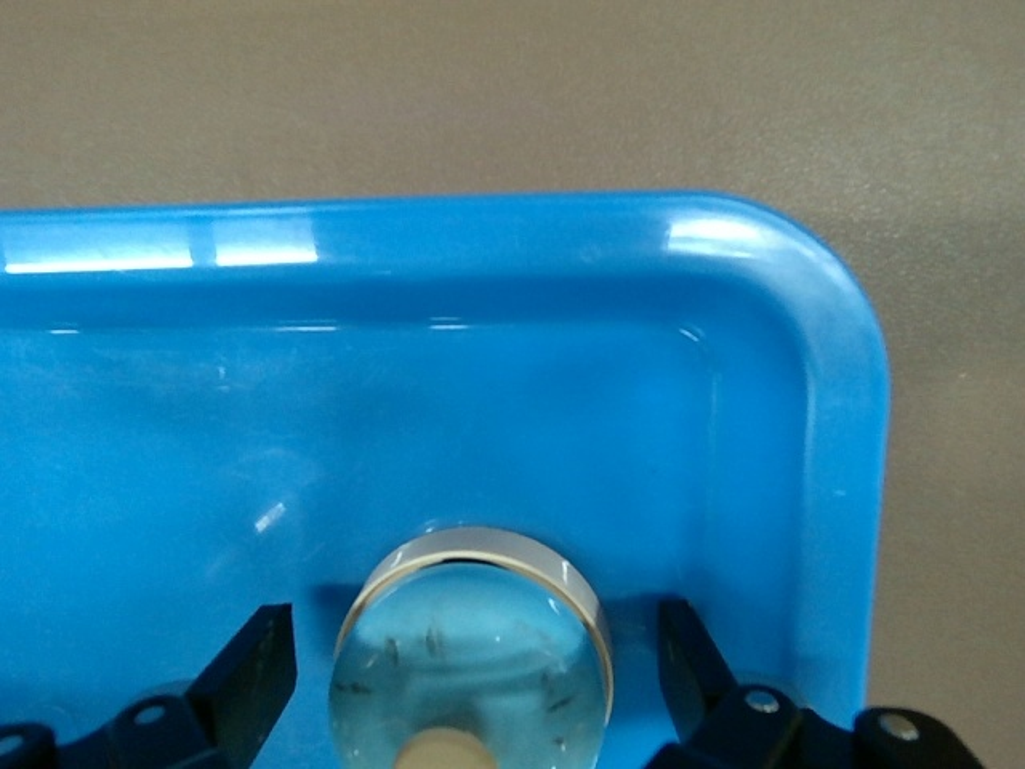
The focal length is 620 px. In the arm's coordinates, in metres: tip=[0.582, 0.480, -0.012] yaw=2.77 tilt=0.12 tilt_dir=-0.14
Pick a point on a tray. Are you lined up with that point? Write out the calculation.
Tray: at (481, 399)
Where the gripper would land: (475, 612)
Offset right in the picture ~ 0.006 m
Offset up in the picture ~ 0.060 m
Picture right, in the arm's axes = (cos(yaw), sin(yaw)) = (cos(2.77), sin(2.77)) = (-0.932, 0.363)
Picture up, in the arm's axes = (-sin(yaw), cos(yaw)) = (-0.363, -0.932)
Move = offset right * picture right + offset up * picture up = 0.006 * (-0.932, 0.363) + 0.060 * (-0.363, -0.932) = (-0.027, -0.054) m
Target = tip + move = (0.582, 0.480) + (-0.027, -0.054) = (0.555, 0.426) m
Length of the move = sqrt((-0.027)**2 + (-0.054)**2) = 0.060 m
Lined up (within 0.02 m)? 0.060 >= 0.02, so no
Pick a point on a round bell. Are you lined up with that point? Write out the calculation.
Round bell: at (471, 648)
Where the gripper would land: (475, 612)
Offset right in the picture ~ 0.008 m
Offset up in the picture ~ 0.018 m, after correcting for the viewing angle (in raw pixels, the point is below the landing spot)
Picture right, in the arm's axes = (cos(yaw), sin(yaw)) = (cos(2.77), sin(2.77)) = (-0.932, 0.363)
Picture up, in the arm's axes = (-sin(yaw), cos(yaw)) = (-0.363, -0.932)
Move = offset right * picture right + offset up * picture up = 0.008 * (-0.932, 0.363) + 0.018 * (-0.363, -0.932) = (-0.014, -0.014) m
Target = tip + move = (0.582, 0.480) + (-0.014, -0.014) = (0.568, 0.466) m
Length of the move = sqrt((-0.014)**2 + (-0.014)**2) = 0.01980 m
Lined up (within 0.02 m)? 0.01980 < 0.02, so yes
